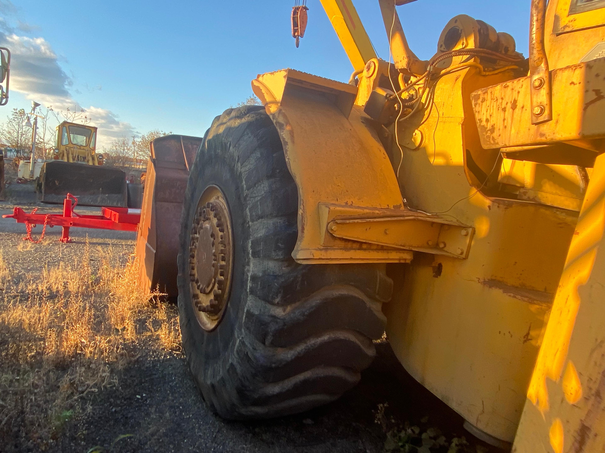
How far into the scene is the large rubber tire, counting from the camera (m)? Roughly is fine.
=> 2.2 m.
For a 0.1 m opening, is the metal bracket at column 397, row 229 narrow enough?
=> Nope.
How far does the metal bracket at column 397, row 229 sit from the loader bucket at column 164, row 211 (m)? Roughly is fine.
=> 2.7 m.
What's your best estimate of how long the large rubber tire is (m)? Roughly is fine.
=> 1.4 m.
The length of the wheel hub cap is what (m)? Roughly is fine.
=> 0.8 m.
